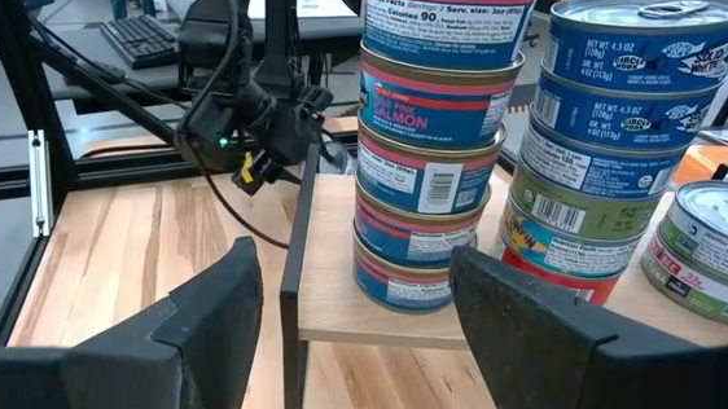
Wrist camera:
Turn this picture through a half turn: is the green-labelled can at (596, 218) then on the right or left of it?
Left.

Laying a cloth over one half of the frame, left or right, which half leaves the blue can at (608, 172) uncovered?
Left.

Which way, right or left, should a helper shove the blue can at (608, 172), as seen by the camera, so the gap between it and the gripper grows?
Right.

